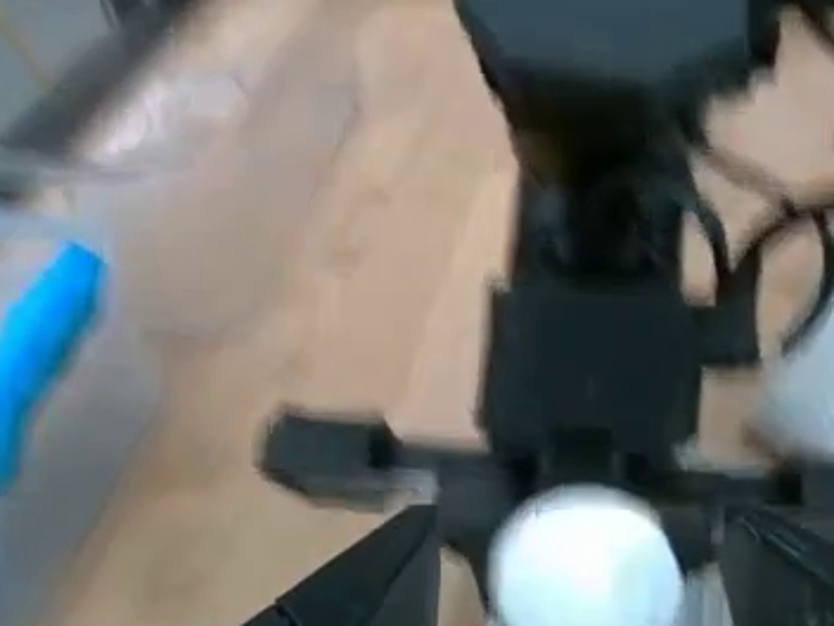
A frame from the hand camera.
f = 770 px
the white cap @ <569, 582> forward separation from the fingertips along the approach axis - 0.025 metres.
fingers-to-white cap @ <569, 582> vertical offset, gripper frame - 0.026 metres down.
